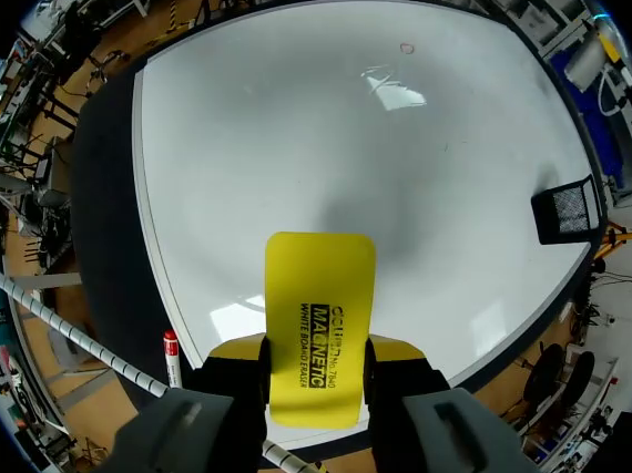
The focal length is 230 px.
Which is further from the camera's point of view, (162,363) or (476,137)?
(476,137)

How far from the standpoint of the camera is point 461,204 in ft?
0.71

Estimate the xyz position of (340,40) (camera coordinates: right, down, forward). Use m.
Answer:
(0.032, -0.258, 0.226)

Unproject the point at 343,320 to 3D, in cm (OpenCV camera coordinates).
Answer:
(1.1, 3.6, 9.4)

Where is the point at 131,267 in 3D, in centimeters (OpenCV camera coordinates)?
(-20.9, 3.5, 20.2)

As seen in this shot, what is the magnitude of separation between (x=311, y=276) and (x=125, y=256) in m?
0.24

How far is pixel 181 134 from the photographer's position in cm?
21.2

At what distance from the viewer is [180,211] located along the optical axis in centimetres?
20.7

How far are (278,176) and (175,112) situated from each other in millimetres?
162

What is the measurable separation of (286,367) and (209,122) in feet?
0.80

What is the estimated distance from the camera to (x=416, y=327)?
208 millimetres

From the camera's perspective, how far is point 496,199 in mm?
219

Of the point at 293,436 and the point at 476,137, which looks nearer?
the point at 293,436

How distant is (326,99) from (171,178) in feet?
0.61

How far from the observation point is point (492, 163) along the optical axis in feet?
0.73

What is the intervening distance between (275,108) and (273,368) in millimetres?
232

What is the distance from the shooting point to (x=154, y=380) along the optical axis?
19.3 cm

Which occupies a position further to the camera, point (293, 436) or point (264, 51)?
point (264, 51)

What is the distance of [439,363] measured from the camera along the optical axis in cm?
20.7

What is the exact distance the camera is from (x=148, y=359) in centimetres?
19.6

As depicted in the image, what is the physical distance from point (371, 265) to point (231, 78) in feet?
0.87
